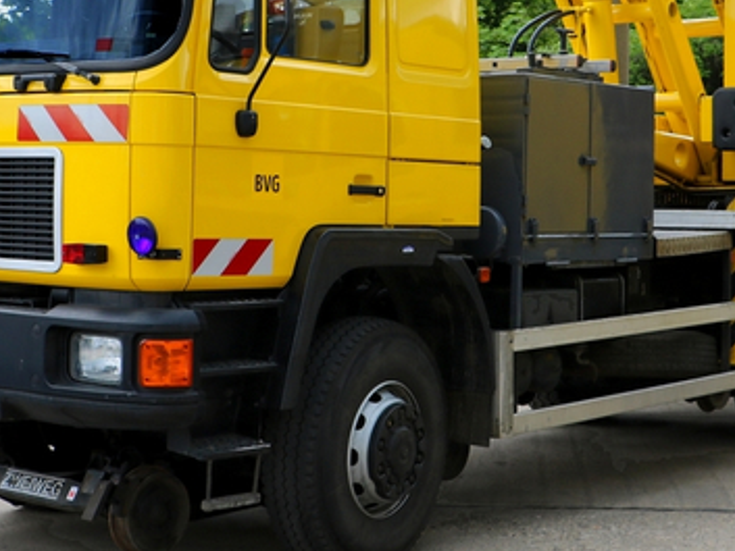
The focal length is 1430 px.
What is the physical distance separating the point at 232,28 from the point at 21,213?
3.32 feet

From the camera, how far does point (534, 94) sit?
6.34 meters

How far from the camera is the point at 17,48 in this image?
5.26 metres

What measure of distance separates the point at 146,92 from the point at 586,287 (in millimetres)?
2888

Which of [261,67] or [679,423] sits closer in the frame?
[261,67]

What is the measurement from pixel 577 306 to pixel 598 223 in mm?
413

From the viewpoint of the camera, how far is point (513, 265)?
6.28 m

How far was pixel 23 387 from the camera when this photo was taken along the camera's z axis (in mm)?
5026

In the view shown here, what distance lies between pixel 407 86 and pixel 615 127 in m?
1.60

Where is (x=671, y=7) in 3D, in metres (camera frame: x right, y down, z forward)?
(1.93, -1.70, 8.99)

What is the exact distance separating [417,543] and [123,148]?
228 cm

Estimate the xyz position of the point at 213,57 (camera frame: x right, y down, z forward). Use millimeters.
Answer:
(-541, -767, 5001)

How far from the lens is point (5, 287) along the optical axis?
5394mm

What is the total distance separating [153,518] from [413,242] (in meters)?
1.49

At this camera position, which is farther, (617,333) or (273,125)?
(617,333)

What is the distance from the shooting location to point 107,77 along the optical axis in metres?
4.93

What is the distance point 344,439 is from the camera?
542 centimetres

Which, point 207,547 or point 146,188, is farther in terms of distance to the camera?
point 207,547

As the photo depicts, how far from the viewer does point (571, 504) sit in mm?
6981

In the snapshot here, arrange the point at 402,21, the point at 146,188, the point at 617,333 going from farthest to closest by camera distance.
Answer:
the point at 617,333 > the point at 402,21 > the point at 146,188

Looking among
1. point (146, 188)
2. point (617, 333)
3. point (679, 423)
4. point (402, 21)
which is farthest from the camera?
point (679, 423)

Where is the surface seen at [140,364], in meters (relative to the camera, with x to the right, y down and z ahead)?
(-0.76, 0.30, 4.84)

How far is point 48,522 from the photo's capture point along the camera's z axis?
6.56 meters
